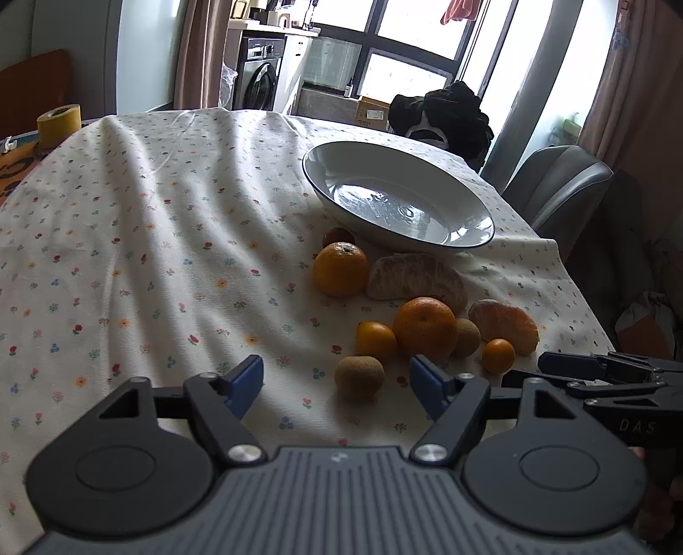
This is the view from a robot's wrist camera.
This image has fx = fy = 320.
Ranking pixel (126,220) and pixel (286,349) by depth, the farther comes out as pixel (126,220).
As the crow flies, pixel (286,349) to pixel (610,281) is 140.5 centimeters.
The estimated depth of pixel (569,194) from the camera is 76.0 centimeters.
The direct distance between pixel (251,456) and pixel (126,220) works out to 24.8 centimeters.
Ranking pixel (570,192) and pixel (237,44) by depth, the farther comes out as pixel (237,44).
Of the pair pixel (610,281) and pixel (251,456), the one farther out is pixel (610,281).
